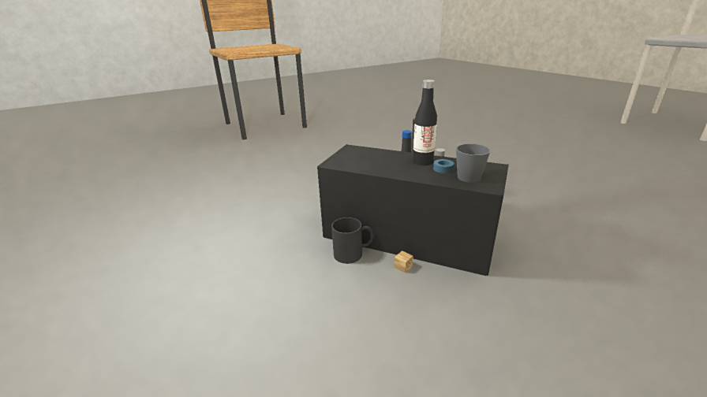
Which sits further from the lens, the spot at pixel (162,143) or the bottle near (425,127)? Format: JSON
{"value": "spot at pixel (162,143)"}

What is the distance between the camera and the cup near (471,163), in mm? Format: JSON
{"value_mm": 894}

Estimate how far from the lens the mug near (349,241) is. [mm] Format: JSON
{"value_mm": 1005}

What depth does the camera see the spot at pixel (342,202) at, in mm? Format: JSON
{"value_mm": 1068}

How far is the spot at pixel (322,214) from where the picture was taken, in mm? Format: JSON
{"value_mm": 1121}

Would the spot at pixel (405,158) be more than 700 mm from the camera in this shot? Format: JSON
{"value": true}

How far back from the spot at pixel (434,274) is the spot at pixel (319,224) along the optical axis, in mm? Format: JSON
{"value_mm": 243}

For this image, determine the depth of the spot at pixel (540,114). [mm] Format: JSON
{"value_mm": 2348}

